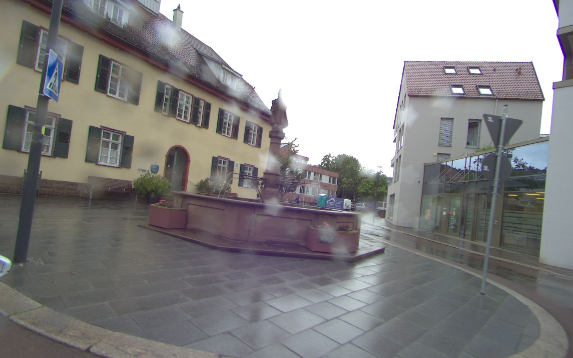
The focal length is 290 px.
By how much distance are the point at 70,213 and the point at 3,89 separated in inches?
193

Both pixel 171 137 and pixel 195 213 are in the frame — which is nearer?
pixel 195 213

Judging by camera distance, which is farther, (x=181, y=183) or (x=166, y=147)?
(x=181, y=183)

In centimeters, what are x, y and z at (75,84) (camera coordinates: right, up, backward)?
(-888, 411, -1231)

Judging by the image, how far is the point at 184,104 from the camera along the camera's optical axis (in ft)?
55.6

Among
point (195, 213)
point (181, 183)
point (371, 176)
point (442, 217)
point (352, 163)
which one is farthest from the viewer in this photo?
point (352, 163)

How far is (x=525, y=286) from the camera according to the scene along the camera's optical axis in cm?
743

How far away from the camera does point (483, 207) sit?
61.4 ft

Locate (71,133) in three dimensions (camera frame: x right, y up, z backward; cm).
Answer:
(-905, 215, -1234)

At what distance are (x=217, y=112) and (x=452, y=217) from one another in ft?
58.8

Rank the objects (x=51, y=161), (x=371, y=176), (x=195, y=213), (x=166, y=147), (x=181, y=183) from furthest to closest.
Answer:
(x=371, y=176), (x=181, y=183), (x=166, y=147), (x=51, y=161), (x=195, y=213)

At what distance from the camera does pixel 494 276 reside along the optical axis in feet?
26.8

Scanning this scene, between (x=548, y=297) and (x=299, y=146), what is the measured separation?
1307 inches

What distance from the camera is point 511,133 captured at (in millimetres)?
6061

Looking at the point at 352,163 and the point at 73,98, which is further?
the point at 352,163

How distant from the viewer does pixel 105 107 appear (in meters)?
13.3

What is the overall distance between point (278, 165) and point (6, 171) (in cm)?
991

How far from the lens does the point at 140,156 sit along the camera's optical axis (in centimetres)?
1486

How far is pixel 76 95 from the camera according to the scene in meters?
12.4

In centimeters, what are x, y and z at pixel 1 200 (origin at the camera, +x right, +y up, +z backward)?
(-1026, -46, -1054)

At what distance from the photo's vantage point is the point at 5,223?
1066 centimetres

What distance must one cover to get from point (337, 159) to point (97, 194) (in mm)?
66889

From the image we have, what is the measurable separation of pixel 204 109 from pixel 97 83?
612 centimetres
